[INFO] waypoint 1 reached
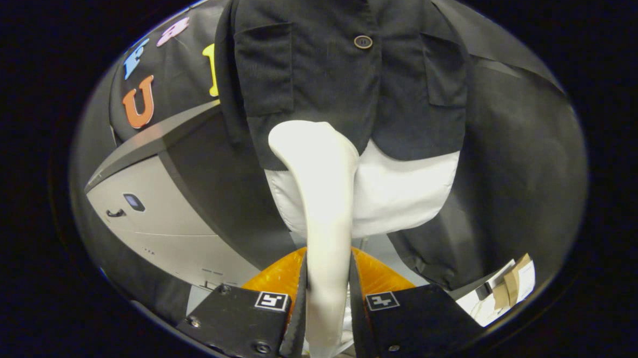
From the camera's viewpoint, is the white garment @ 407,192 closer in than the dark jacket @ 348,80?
No.
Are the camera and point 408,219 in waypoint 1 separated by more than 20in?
No.
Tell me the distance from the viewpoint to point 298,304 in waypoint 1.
2.5in.
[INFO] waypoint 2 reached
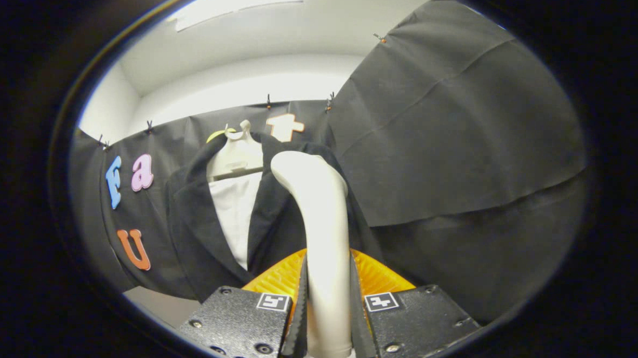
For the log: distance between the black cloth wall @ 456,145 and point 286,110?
36.5in.
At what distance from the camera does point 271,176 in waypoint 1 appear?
9.8in.
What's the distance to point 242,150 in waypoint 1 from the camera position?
11.3in.
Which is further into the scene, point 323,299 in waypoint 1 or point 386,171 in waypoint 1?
Point 386,171 in waypoint 1.
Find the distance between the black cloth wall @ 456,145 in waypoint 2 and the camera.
12.3in.
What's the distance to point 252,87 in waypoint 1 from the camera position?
7.1in.
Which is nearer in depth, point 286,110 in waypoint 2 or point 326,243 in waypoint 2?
Point 326,243 in waypoint 2.
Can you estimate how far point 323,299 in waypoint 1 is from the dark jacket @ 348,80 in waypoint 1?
9.7in.
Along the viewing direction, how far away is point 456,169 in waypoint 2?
12.8in.
